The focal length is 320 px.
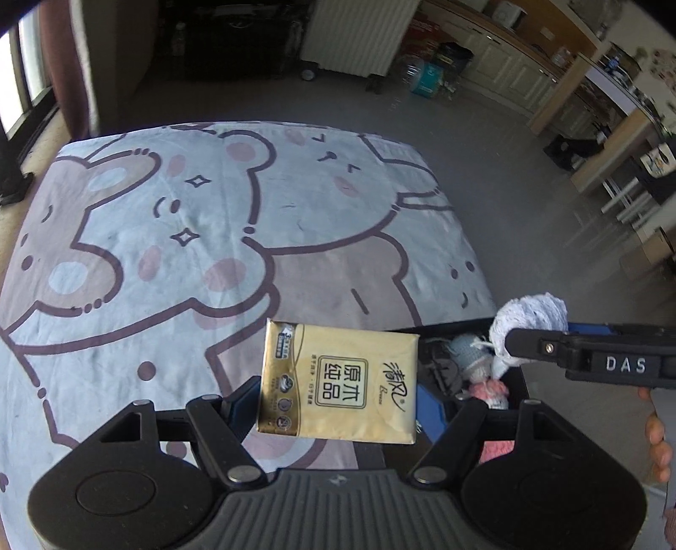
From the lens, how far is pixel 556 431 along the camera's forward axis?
71mm

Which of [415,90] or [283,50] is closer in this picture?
[283,50]

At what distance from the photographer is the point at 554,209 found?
3.580 ft

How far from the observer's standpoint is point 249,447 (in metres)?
0.270

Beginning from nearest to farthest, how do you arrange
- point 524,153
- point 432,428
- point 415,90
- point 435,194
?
point 432,428 → point 435,194 → point 415,90 → point 524,153

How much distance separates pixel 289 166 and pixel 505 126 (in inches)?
63.60

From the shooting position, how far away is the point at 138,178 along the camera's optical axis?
0.364 metres

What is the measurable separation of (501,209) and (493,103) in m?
1.305

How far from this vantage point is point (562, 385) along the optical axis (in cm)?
65.0

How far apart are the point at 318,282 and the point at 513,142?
158.5 centimetres

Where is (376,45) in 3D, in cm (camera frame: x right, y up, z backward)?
(14.5, 96.4, -84.9)

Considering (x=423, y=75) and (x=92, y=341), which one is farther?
(x=423, y=75)

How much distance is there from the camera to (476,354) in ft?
1.056

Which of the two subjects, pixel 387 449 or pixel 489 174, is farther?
pixel 489 174

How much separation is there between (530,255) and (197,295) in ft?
3.053

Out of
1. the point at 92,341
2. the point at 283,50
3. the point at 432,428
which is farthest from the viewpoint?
the point at 283,50

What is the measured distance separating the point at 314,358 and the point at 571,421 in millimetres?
825

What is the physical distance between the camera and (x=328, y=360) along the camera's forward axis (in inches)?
5.29

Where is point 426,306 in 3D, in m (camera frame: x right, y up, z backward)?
(0.116, 0.002, -0.399)

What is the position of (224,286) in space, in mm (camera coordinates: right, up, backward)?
(-124, 24, -331)

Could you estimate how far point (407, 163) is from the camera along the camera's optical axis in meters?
0.541

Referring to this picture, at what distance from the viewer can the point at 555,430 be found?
0.235 ft

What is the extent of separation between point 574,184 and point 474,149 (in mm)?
950
